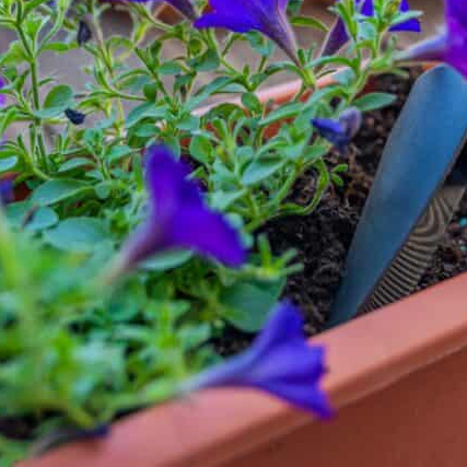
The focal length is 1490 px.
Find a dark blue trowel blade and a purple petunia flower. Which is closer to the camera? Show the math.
Dark blue trowel blade: pixel (409, 193), depth ≈ 67.6 cm
Purple petunia flower: pixel (276, 365), depth ≈ 58.7 cm
Compare the depths: 58.7 < 67.6
Closer: purple petunia flower
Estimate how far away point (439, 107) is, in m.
0.688
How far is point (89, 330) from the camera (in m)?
0.623
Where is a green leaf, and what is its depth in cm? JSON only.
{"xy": [252, 301], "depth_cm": 64.7}
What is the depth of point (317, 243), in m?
0.717
